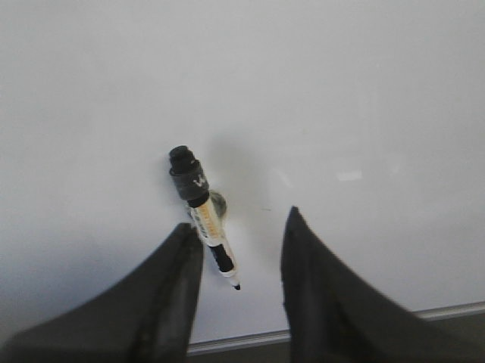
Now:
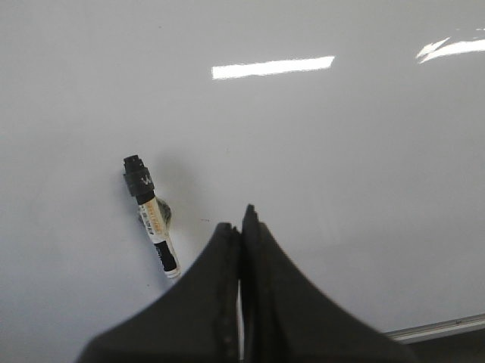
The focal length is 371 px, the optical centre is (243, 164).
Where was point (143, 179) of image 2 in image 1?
[196, 181]
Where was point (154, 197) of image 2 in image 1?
[208, 197]
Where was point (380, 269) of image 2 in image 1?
[461, 259]
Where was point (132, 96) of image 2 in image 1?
[177, 63]
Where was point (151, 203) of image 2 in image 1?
[205, 206]
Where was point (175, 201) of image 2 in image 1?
[231, 191]
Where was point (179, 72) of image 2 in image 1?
[244, 27]
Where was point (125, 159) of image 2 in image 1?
[172, 155]
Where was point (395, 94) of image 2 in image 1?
out of view
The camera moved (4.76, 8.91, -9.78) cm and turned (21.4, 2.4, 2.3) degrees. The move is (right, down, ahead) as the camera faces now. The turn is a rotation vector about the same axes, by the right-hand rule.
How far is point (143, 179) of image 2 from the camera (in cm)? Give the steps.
In image 1: (196, 181)
Lens distortion: small
Corrected for the turn = (196, 181) rotated by (-21.4, -2.4, -2.3) degrees = (178, 332)
Shift in y = 332 - 179 = 153 px
Pixels from centre = 332 - 164 = 168 px
Depth = (focal length * move down - pixels from centre * move ahead) / shift = (371 * 8.91 - 168 * (-9.78)) / 153 = (3305.61 - (-1643.04)) / 153 = 4948.65 / 153 = 32.3 cm
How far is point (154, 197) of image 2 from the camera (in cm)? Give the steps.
In image 1: (208, 197)
Lens distortion: small
Corrected for the turn = (208, 197) rotated by (-21.4, -2.4, -2.3) degrees = (192, 351)
Shift in y = 351 - 197 = 154 px
Pixels from centre = 351 - 164 = 187 px
Depth = (focal length * move down - pixels from centre * move ahead) / shift = (371 * 8.91 - 187 * (-9.78)) / 154 = (3305.61 - (-1828.86)) / 154 = 5134.47 / 154 = 33.3 cm
